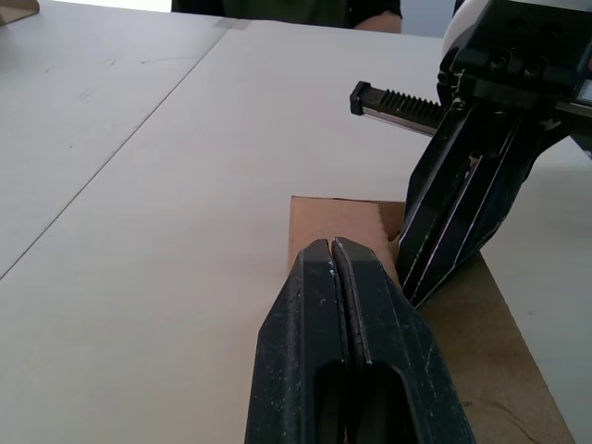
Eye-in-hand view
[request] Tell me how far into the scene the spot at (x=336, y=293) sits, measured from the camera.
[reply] About 6.9 centimetres.
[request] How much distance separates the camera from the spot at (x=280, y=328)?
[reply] About 6.4 centimetres.
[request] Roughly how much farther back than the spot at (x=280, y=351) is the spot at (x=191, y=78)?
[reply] About 32.7 centimetres.
